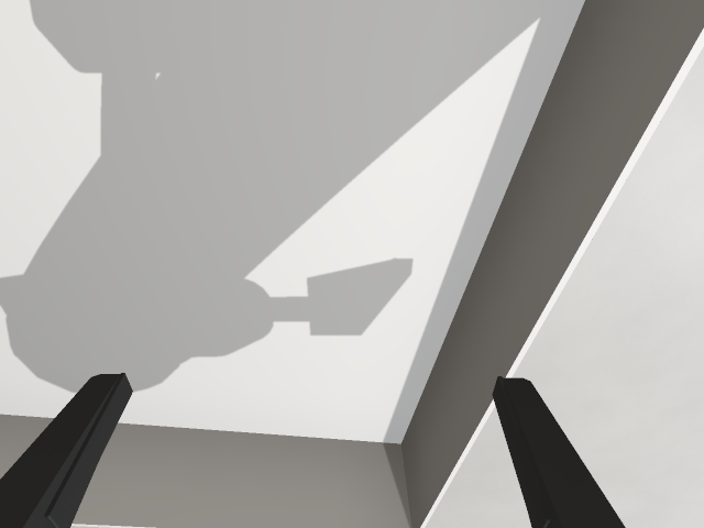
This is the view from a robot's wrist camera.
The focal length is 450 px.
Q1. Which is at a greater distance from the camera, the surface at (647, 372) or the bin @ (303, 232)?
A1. surface at (647, 372)

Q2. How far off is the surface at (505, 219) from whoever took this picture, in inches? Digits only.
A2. 6.4

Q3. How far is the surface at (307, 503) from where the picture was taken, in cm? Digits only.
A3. 22.2

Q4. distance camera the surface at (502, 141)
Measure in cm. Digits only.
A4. 15.3

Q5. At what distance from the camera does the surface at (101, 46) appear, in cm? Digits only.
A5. 13.2

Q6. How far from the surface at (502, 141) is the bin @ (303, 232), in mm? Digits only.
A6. 79

